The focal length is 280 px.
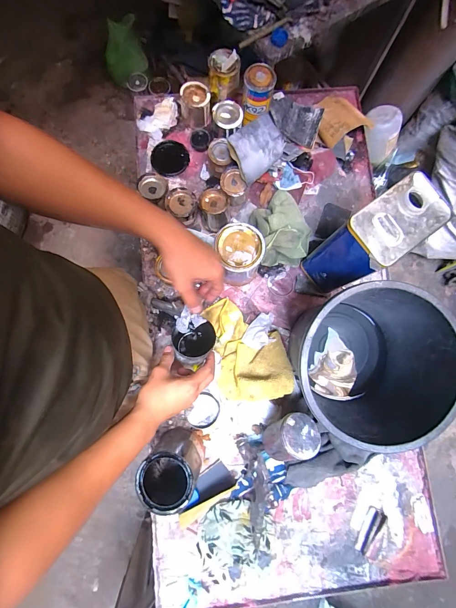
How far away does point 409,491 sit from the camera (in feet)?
2.154

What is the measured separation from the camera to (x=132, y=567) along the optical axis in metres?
1.000

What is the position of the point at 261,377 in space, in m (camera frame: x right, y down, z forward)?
(0.073, 0.160, 0.619)

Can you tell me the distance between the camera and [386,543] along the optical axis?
2.083ft

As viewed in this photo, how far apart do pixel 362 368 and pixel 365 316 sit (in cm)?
12.4

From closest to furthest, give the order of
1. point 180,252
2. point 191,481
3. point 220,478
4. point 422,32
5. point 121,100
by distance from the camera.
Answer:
point 180,252 < point 191,481 < point 220,478 < point 422,32 < point 121,100

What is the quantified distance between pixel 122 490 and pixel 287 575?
923 mm

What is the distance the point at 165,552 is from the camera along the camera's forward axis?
0.602 metres

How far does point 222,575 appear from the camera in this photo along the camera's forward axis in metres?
0.596

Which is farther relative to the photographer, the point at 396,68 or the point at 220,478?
the point at 396,68

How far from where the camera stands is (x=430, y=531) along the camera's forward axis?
645 millimetres

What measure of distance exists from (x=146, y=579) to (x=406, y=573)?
75.0cm

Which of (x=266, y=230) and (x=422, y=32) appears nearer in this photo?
(x=266, y=230)

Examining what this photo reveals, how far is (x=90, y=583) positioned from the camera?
47.26 inches

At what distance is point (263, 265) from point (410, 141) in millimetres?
1246

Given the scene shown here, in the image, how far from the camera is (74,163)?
0.334 m

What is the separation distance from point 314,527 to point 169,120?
106.4 centimetres

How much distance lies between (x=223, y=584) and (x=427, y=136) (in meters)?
1.786

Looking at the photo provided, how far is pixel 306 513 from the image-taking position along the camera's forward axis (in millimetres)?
639

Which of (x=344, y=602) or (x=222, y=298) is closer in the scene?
(x=222, y=298)

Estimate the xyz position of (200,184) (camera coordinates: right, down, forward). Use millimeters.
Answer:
(-72, -318, 754)

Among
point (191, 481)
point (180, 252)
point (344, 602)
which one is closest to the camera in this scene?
point (180, 252)

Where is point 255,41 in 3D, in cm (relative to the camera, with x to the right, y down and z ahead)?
(8.0, -75.8, 81.9)
